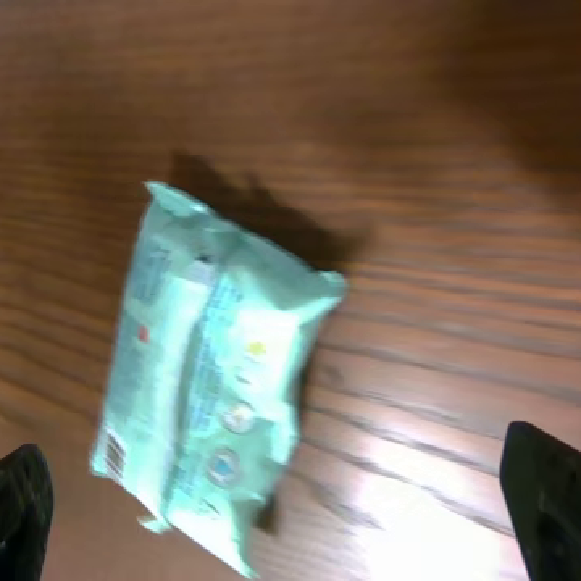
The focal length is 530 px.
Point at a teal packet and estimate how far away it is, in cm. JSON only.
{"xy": [228, 304], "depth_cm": 16.2}
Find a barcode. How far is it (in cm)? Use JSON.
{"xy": [113, 449], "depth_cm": 19.3}
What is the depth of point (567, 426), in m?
0.156
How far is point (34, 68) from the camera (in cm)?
23.4
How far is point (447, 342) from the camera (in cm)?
16.9
